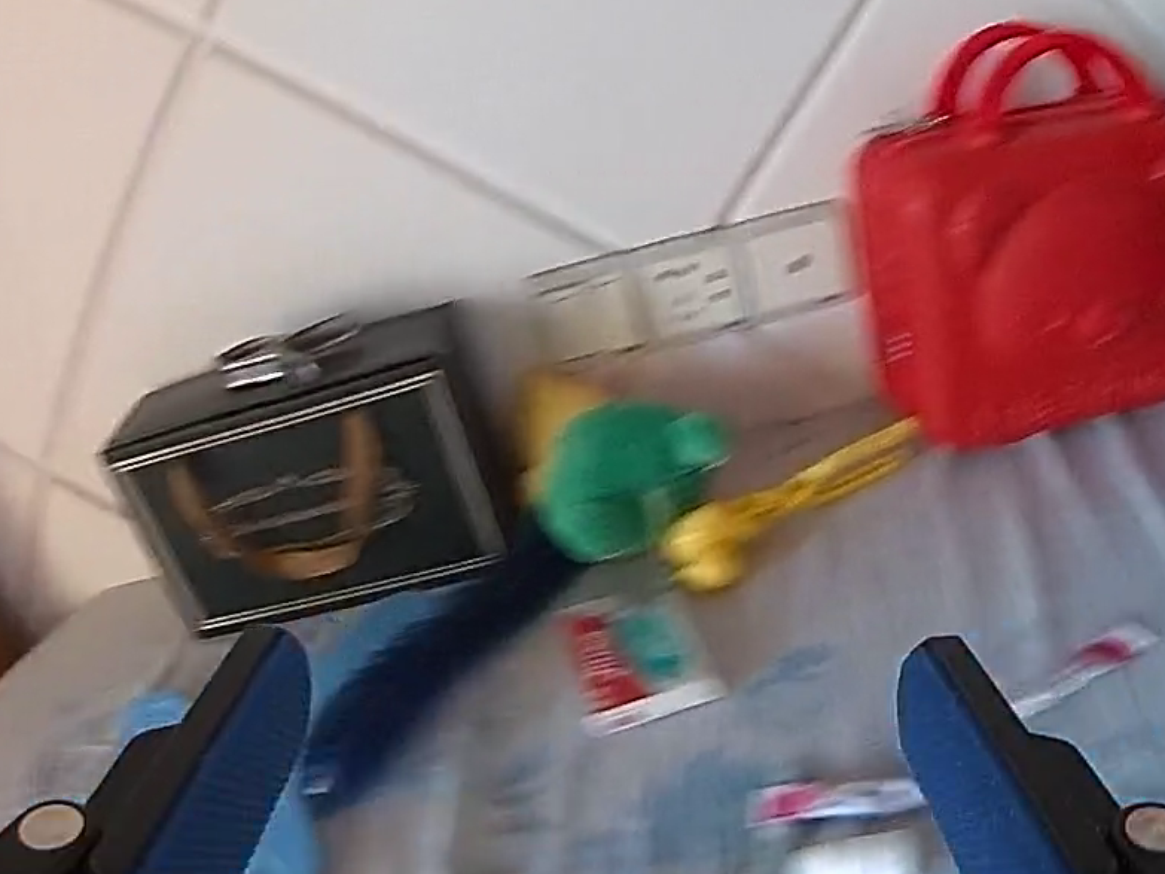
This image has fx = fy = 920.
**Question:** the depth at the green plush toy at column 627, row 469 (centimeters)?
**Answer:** 60

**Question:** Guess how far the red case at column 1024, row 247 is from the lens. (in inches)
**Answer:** 21

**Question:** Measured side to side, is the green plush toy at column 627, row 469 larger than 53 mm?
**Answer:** Yep.

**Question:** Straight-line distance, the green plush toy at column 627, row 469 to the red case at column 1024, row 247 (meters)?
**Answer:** 0.30

